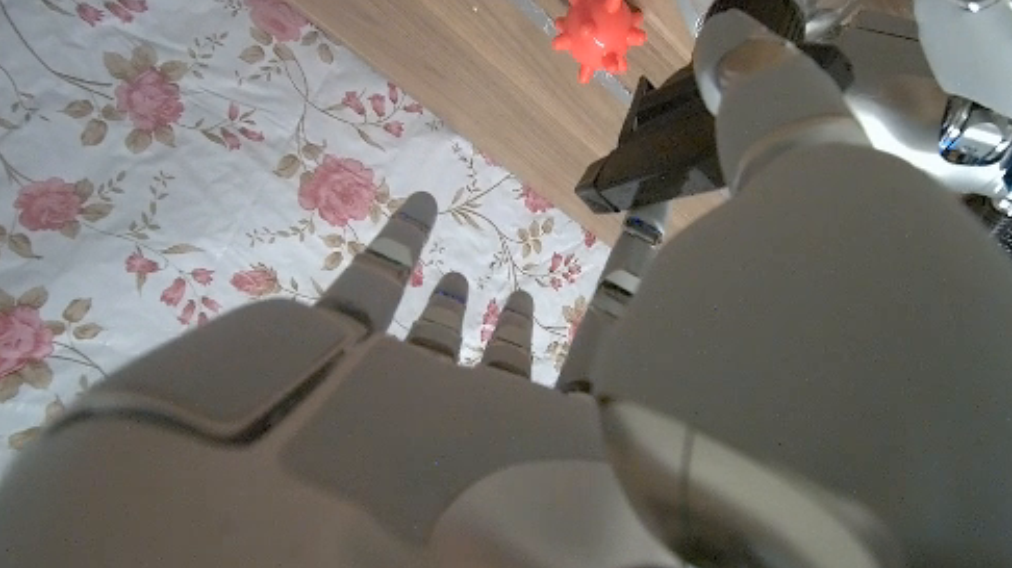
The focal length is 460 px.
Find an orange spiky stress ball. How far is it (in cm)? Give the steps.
Pixel: (602, 30)
Edges: (553, 40), (641, 14)
Size in pixels = √((641 − 553)² + (40 − 14)²) = 92 px
True size ≈ 6.6 cm
Depth = focal length × true size ÷ size in pixels = 460 × 6.6 ÷ 92 = 33.0 cm
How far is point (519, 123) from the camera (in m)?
0.540
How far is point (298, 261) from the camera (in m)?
0.535
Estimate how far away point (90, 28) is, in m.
0.457
